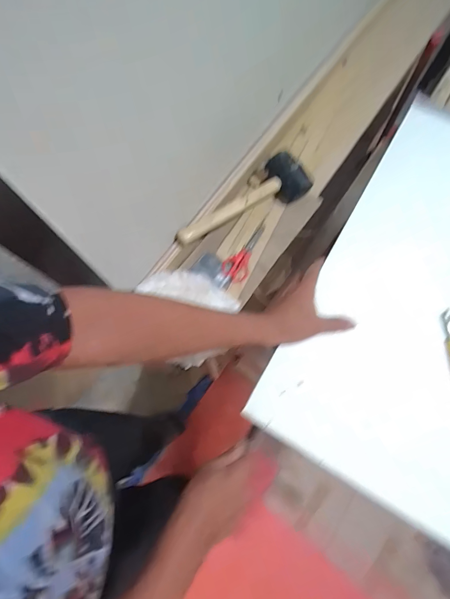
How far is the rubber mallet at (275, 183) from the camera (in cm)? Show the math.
Edge pixels: (183, 246), (294, 157)
True size ≈ 27.0 cm
Size in pixels = sqrt((294 - 183)^2 + (246 - 157)^2) = 142 px
Focal length ≈ 310 px
Depth = focal length * true size / size in pixels = 310 * 27.0 / 142 = 58.9 cm
